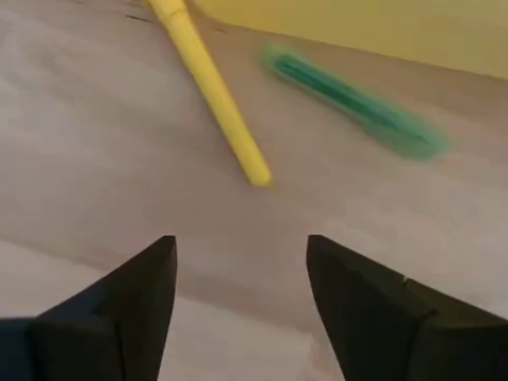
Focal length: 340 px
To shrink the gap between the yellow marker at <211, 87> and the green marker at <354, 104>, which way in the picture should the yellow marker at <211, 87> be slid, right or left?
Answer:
right
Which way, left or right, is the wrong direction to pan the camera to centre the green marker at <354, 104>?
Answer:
left
